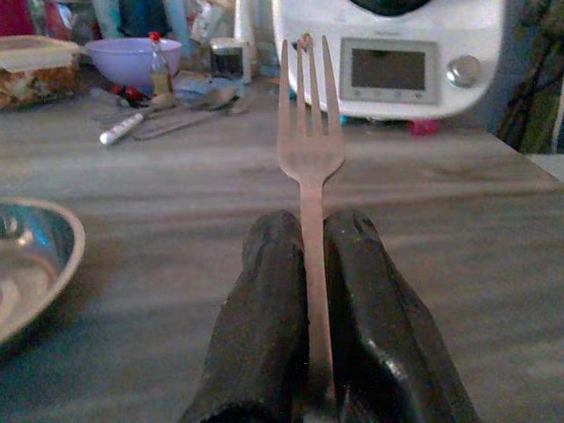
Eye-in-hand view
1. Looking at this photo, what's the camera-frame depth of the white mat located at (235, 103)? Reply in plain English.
I don't see the white mat anywhere in the frame.
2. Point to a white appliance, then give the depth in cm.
(389, 53), 45.0cm
